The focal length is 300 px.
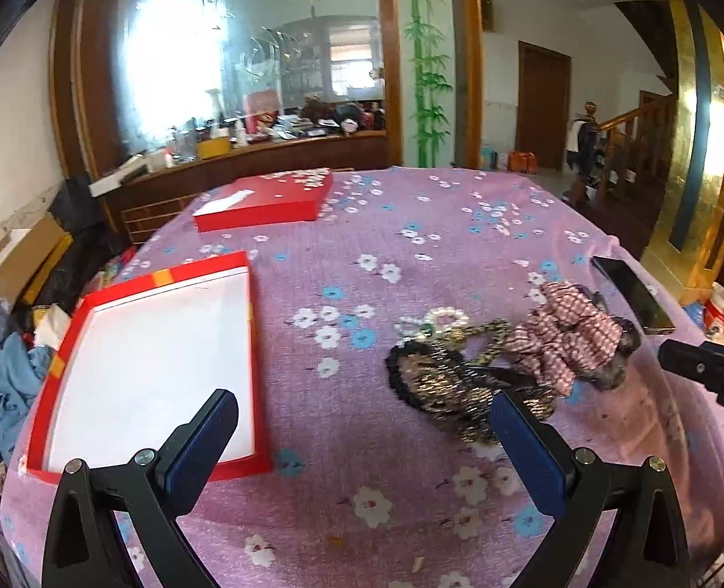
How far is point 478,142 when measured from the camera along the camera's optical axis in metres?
0.806

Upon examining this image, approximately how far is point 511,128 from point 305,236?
4492 mm

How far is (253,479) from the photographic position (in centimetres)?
16.2

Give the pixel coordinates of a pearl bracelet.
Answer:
(446, 317)

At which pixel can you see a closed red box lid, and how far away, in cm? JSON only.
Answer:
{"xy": [266, 201], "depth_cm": 48.7}

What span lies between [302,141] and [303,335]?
718 mm

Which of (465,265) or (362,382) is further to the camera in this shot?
(465,265)

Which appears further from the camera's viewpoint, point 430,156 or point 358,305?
point 430,156

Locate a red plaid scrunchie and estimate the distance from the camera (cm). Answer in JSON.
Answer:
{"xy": [565, 335], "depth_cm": 17.7}

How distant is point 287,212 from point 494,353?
0.393 metres

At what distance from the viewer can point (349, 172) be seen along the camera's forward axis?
0.691 m

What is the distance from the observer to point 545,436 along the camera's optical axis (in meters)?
0.070

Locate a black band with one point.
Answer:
(441, 384)

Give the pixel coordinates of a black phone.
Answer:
(633, 294)

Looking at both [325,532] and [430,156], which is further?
[430,156]

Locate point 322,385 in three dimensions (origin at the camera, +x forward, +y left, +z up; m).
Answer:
(0.226, 0.031, -0.072)

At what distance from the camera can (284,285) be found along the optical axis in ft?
1.114

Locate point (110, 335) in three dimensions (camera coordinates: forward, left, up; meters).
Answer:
(0.267, 0.309, -0.046)

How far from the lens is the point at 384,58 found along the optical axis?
0.665 meters

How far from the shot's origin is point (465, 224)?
452mm

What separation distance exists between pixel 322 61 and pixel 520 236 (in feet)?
2.834

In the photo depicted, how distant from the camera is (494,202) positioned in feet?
1.760
